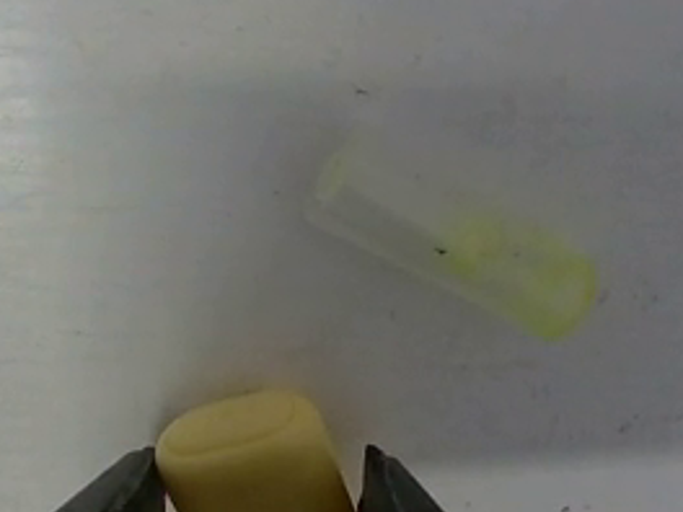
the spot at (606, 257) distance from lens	14 centimeters
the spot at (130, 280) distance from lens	14 centimeters
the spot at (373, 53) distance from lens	13 centimeters
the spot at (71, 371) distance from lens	14 centimeters
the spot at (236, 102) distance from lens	13 centimeters
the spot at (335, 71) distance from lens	13 centimeters
